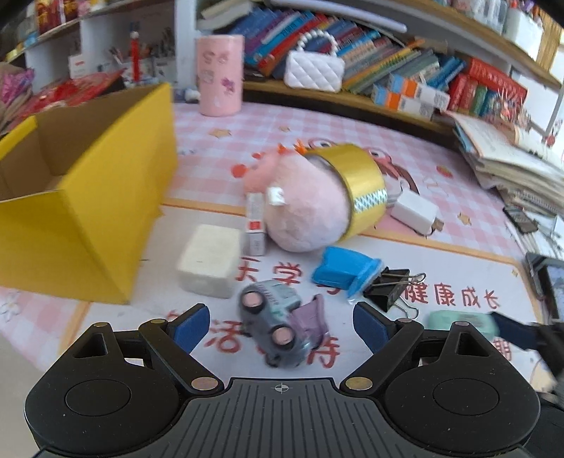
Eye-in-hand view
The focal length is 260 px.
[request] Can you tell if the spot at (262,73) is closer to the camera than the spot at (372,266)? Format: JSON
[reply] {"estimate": false}
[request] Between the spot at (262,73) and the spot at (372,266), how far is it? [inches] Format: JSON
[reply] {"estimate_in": 21.2}
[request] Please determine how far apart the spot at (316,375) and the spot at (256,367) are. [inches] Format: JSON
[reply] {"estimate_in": 1.7}
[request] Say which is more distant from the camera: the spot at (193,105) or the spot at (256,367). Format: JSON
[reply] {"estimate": "spot at (193,105)"}
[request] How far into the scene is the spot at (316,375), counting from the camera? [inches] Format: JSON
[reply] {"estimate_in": 6.7}
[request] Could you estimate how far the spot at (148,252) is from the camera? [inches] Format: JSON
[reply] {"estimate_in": 8.9}
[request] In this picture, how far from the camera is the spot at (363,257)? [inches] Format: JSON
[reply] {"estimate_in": 8.5}
